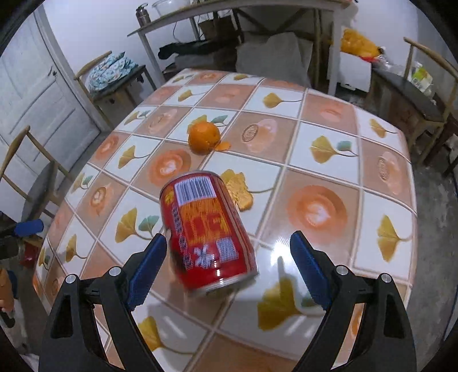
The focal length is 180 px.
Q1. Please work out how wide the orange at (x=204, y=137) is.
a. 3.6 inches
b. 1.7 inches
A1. b

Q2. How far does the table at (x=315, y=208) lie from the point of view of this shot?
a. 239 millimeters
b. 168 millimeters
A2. b

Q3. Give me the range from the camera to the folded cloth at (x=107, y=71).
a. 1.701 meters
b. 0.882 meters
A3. b

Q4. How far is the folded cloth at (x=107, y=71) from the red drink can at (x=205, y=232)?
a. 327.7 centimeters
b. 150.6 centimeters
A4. b

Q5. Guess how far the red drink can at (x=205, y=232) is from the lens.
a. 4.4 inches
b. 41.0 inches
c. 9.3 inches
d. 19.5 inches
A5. a

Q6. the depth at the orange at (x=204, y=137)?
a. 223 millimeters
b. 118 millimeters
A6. a

